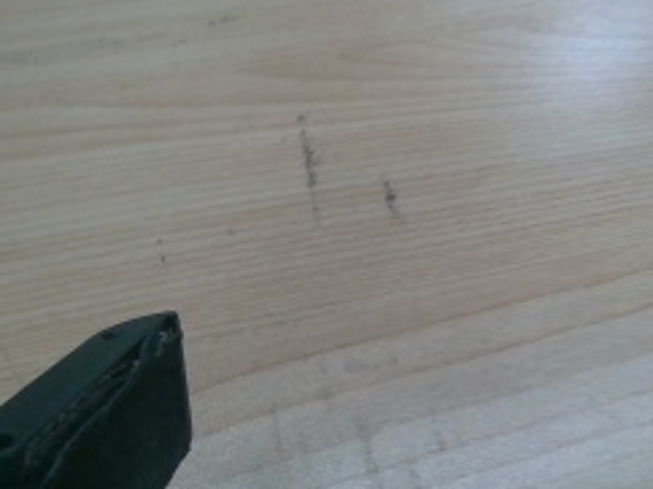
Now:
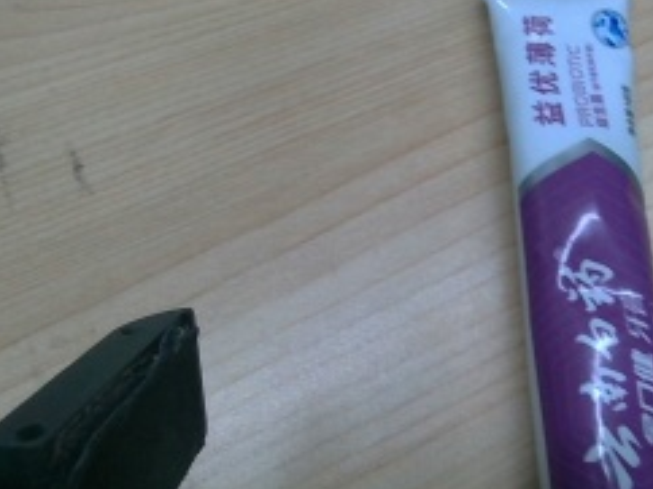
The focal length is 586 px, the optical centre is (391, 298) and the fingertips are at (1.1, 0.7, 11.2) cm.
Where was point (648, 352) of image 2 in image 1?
out of view
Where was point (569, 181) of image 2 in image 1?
out of view
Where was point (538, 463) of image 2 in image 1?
out of view
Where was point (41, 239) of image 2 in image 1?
[347, 257]
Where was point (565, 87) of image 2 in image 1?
out of view
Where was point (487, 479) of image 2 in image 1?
out of view
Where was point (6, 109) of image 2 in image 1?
[324, 135]
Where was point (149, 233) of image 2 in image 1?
[463, 272]
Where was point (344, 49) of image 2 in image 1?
out of view
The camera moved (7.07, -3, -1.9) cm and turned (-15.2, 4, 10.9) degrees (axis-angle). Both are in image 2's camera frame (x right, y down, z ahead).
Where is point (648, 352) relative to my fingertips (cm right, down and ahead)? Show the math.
In image 1: out of view, so can't triangulate
Depth ≈ 13.2 cm
Right of the camera = (x − centre x) × depth / focal length = (648 − 391) × 13.2 / 586 = 5.8 cm
Down from the camera = (y − centre y) × depth / focal length = (352 − 298) × 13.2 / 586 = 1.2 cm
Offset = (right, down, depth) − fingertips = (5.8, 1.2, 13.2) − (1.1, 0.7, 11.2) = (4.7, 0.5, 2.0) cm
Between the fingers? no
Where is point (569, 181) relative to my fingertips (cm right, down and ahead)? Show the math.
In image 1: out of view, so can't triangulate
Depth ≈ 14.5 cm
Right of the camera = (x − centre x) × depth / focal length = (569 − 391) × 14.5 / 586 = 4.4 cm
Down from the camera = (y − centre y) × depth / focal length = (181 − 298) × 14.5 / 586 = -2.9 cm
Offset = (right, down, depth) − fingertips = (4.4, -2.9, 14.5) − (1.1, 0.7, 11.2) = (3.3, -3.6, 3.3) cm
Between the fingers? no
